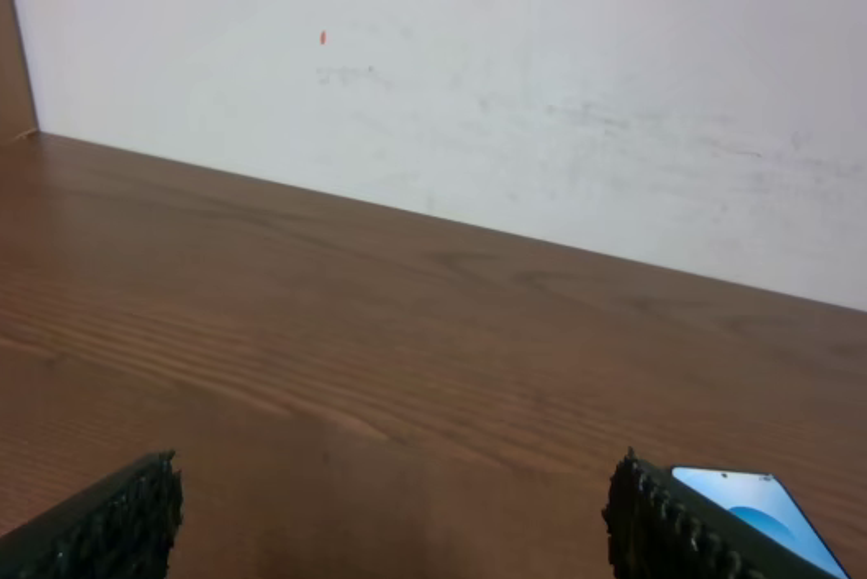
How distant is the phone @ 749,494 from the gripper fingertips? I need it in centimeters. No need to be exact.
33 cm
